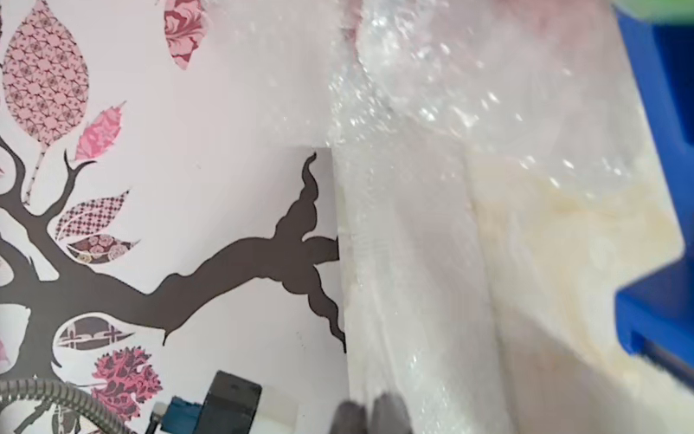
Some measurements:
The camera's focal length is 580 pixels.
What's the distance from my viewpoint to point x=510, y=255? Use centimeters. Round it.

about 32 centimeters

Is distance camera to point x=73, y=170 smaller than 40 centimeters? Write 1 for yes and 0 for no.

0

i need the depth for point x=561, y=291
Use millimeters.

about 275 millimeters

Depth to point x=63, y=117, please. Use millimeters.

about 691 millimeters

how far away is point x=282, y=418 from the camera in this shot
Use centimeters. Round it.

about 30 centimeters

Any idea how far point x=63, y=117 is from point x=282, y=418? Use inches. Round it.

about 21 inches

